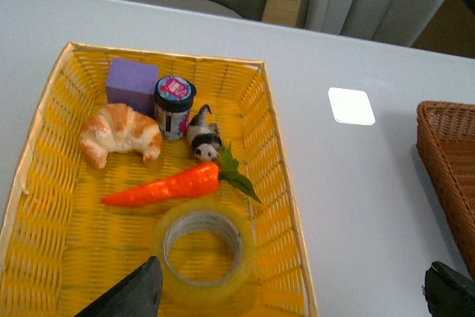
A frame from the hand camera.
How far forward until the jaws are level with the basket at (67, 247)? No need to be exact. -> 20cm along the approach axis.
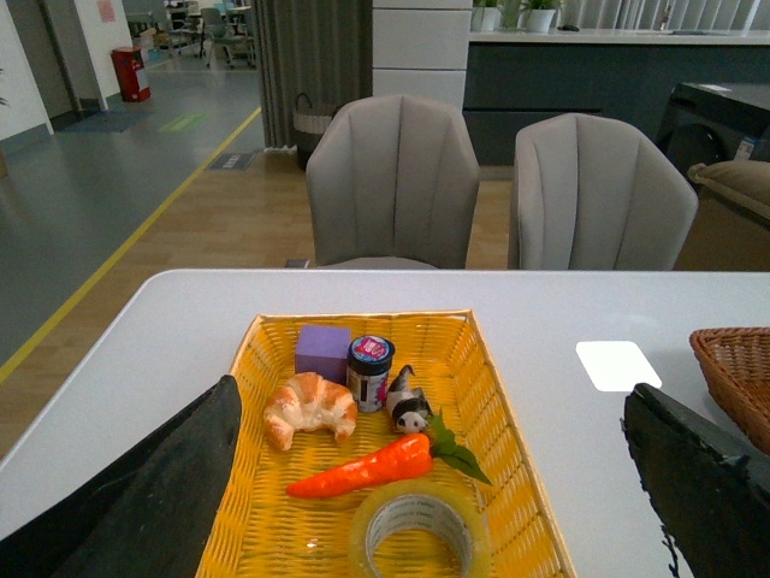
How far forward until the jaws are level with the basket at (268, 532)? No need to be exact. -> 18cm along the approach axis.
